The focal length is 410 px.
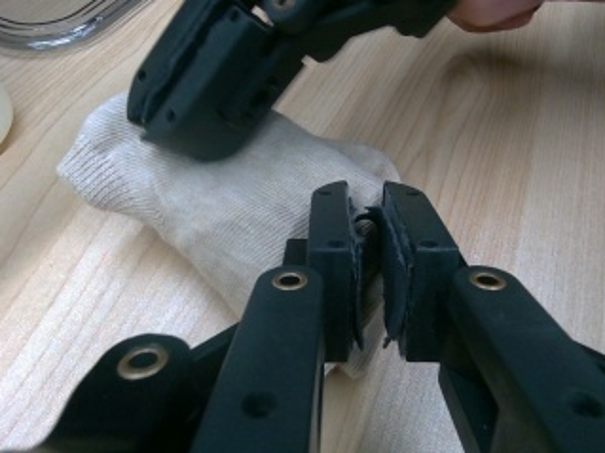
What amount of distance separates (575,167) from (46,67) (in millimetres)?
218

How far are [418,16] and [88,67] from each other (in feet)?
0.491

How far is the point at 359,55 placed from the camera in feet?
0.603

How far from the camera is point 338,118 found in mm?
161

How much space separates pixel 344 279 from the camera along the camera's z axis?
65 mm

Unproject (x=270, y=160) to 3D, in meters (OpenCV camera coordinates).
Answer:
(-0.008, -0.017, 0.106)

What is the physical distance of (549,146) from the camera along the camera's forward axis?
5.95 inches

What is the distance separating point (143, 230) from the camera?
0.439 ft

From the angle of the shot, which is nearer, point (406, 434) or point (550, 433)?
point (550, 433)

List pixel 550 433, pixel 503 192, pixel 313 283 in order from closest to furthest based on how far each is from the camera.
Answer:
pixel 550 433 → pixel 313 283 → pixel 503 192

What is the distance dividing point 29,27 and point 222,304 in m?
0.158

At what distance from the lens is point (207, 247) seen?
0.099 meters

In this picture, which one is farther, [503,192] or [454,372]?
[503,192]

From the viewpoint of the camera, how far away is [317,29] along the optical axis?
0.090 meters

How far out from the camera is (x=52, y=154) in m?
0.153

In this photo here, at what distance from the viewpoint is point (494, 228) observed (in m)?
0.131

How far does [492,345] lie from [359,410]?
6.1 cm

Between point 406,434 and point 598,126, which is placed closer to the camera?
point 406,434

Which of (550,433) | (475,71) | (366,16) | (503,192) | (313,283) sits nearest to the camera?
(550,433)

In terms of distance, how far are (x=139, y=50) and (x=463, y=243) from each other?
0.161 metres

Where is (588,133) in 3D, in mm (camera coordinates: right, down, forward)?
(115, -37, 155)

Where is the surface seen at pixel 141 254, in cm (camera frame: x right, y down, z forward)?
(-4.9, 0.9, 12.9)

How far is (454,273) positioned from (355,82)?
130 mm
